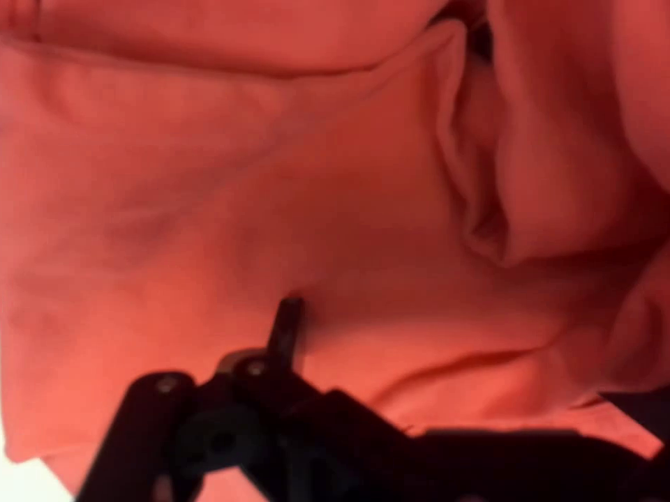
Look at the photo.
Question: How far away does the spot at pixel (241,411) sit from the point where this was shot? Reply in plain English.
Answer: In camera coordinates, the spot at pixel (241,411) has a depth of 11.1 cm.

Question: Give the depth of the spot at pixel (206,348) relative to the camera. Reply in plain English.
Answer: The depth at the spot at pixel (206,348) is 16.4 cm.

Question: The spot at pixel (400,406) and the spot at pixel (152,421): which one is nearer to the camera? Reply in plain English.
Answer: In the comparison between the spot at pixel (400,406) and the spot at pixel (152,421), the closer to the camera is the spot at pixel (152,421).

Question: What distance separates the spot at pixel (343,212) from the camera? Reply in plain English.
Answer: The estimated depth of the spot at pixel (343,212) from the camera is 14.9 cm.

